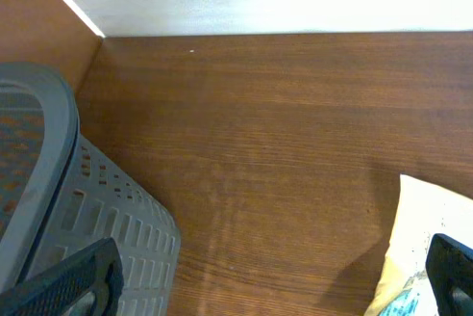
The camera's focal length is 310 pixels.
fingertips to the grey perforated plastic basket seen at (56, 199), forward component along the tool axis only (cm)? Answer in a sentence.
For the fingertips to be even with the grey perforated plastic basket seen at (56, 199), the arm must advance 7.4 cm.

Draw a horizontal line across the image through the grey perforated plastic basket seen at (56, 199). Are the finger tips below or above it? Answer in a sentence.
The finger tips appear below the grey perforated plastic basket seen at (56, 199) in the image.

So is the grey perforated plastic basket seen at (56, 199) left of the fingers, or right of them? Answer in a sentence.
Measured against the claw, the grey perforated plastic basket seen at (56, 199) lies left.

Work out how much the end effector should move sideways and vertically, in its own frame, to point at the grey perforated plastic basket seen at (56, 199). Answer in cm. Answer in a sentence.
The alignment correction needed for the grey perforated plastic basket seen at (56, 199) in the gripper's own frame is 12.5 cm to the left and 3.5 cm down.

